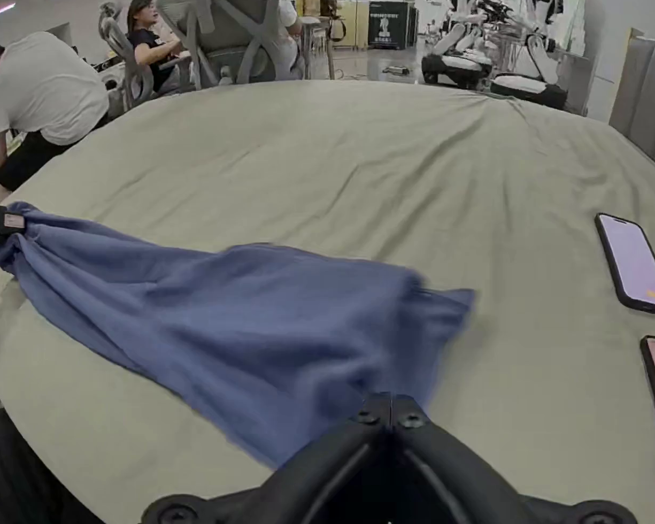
> How far into the scene is the spot at column 579, row 447, counting from the camera? No need to be exact. Write numbers in words.
Twelve centimetres.
> Roughly how much farther back than the spot at column 482, row 322 is the spot at column 375, row 5? No need to be exact. Write numbers in words.
Five hundred six centimetres.
> Depth reading at the spot at column 574, row 460? No need to be exact. Write numbers in words.
Twelve centimetres.
